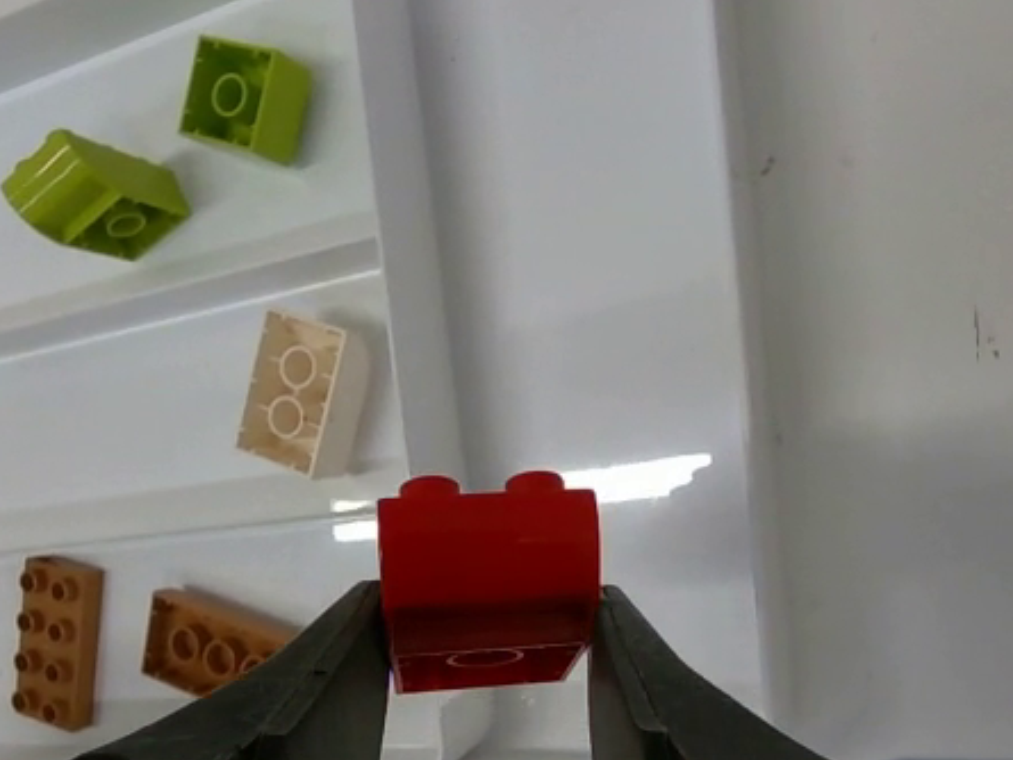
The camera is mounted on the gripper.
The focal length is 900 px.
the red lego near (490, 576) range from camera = 12 centimetres
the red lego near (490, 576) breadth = 3 centimetres
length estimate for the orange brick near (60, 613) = 7 centimetres
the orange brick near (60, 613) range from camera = 34 centimetres
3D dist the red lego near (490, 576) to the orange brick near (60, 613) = 28 centimetres
